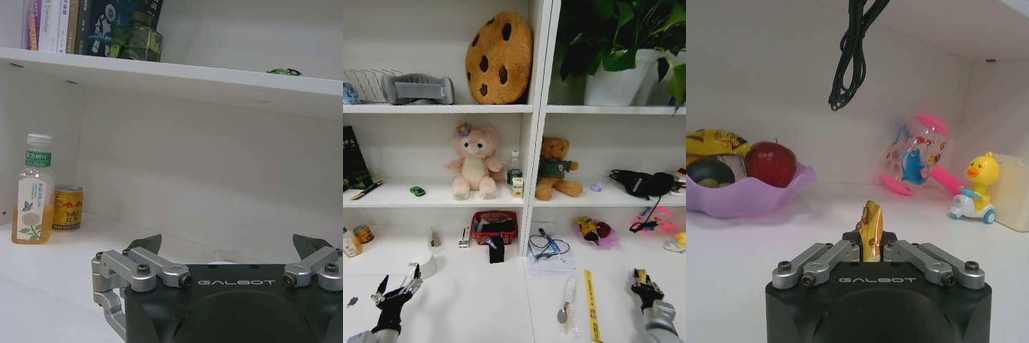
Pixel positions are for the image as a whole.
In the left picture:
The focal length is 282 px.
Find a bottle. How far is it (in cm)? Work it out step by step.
Pixel: (33, 189)
Edges: (30, 244), (42, 134)
Size in the image = √((42 − 30)² + (244 − 134)²) = 111 px
Real size ≈ 20.4 cm
Distance = focal length × real size / size in the image = 282 × 20.4 / 111 = 51.8 cm
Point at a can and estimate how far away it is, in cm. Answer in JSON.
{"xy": [68, 208], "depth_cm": 59.0}
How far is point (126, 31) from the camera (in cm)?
53.8
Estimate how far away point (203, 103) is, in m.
0.632
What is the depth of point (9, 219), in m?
0.592
